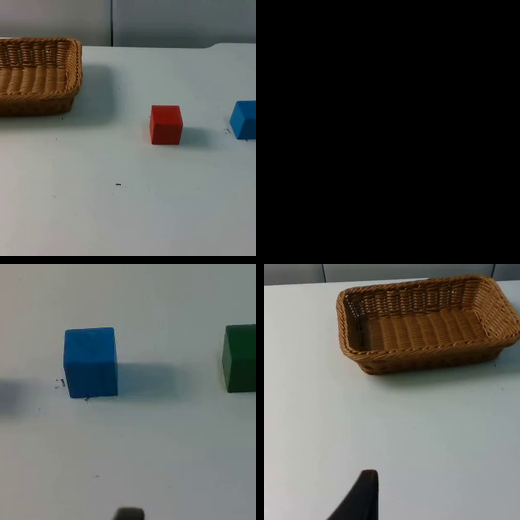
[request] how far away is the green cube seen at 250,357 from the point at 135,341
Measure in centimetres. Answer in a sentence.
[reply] The straight-line distance between the point at 135,341 and the green cube seen at 250,357 is 15.0cm.
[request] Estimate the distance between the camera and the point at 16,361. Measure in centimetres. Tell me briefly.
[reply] The scene depth at the point at 16,361 is 57.1cm.
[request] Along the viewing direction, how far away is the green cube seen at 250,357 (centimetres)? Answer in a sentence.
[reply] The distance between the lens and the green cube seen at 250,357 is 48.2cm.
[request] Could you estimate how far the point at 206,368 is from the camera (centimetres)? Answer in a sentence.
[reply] In camera coordinates, the point at 206,368 has a depth of 54.8cm.
